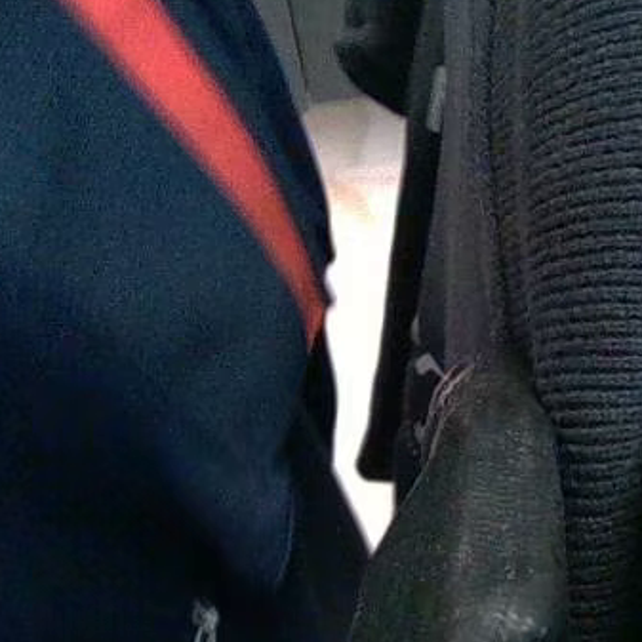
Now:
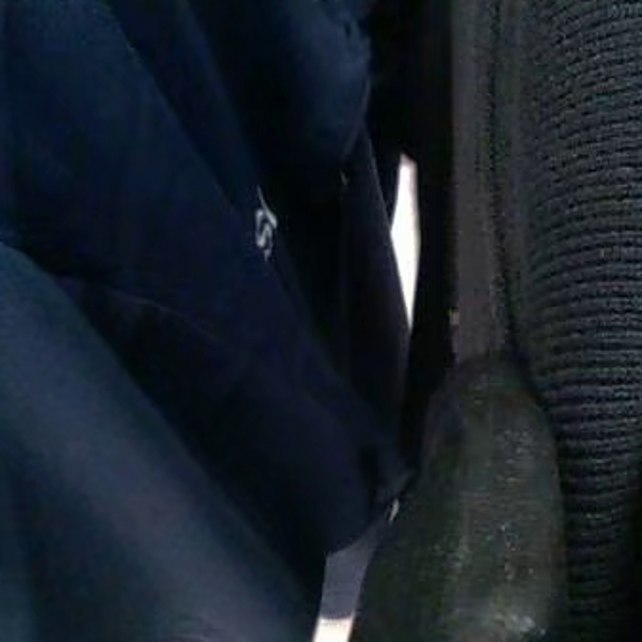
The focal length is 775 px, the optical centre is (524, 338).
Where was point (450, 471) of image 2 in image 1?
on the gripper
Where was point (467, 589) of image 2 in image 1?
on the gripper
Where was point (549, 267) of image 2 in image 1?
on the gripper
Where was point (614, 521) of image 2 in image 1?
on the gripper
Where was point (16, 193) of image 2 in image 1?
out of view
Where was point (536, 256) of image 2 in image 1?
on the gripper
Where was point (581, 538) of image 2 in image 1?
on the gripper
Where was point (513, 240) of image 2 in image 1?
on the gripper
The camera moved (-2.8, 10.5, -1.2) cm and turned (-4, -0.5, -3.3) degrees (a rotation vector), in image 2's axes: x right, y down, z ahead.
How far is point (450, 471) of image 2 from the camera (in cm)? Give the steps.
In image 1: it moves with the camera, so can't triangulate
Estimated depth ≈ 6.4 cm
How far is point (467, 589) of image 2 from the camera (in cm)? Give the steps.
In image 1: it moves with the camera, so can't triangulate
Estimated depth ≈ 5.6 cm
